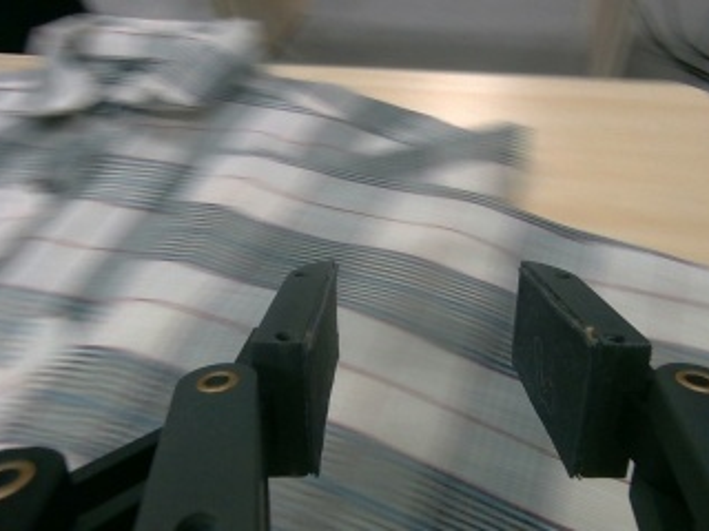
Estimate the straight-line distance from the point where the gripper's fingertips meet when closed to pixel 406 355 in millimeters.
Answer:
81

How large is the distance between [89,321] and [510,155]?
0.22m

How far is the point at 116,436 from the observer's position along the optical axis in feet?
0.56

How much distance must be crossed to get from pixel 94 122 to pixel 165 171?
73mm

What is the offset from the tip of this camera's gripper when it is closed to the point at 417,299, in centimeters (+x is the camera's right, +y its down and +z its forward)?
(1.2, 0.8, 9.3)

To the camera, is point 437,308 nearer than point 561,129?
Yes

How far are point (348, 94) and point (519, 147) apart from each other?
11.3 cm

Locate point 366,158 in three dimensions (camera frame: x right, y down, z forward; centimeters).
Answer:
(0.7, -6.0, 27.1)

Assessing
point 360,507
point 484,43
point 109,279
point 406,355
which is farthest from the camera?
point 484,43

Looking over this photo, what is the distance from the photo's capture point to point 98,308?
211mm

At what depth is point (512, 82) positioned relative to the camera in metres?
0.31

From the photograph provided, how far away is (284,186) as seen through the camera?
9.91 inches

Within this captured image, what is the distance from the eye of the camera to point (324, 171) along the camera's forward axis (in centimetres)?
26.7

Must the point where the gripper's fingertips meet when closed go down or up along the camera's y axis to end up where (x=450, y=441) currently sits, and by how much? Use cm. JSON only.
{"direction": "down", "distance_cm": 5.4}

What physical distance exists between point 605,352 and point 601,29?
1705 mm

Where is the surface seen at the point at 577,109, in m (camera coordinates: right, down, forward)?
(0.133, -0.093, 0.279)

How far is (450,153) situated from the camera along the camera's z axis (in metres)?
0.27

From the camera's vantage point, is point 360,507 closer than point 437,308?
Yes

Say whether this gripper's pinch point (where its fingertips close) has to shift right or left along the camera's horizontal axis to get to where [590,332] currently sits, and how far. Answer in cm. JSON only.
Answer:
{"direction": "right", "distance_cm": 2.1}

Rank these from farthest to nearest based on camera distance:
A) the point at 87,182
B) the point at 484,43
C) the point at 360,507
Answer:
the point at 484,43 → the point at 87,182 → the point at 360,507

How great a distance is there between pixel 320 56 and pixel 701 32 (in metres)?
1.32

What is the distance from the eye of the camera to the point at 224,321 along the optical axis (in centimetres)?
19.5

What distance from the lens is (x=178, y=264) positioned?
22.0 centimetres

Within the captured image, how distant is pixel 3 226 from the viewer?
0.849ft

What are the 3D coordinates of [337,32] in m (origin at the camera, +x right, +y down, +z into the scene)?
(-0.064, -0.942, 1.942)

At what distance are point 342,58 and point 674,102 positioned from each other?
167.9 centimetres

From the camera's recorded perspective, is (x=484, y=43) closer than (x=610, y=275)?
No
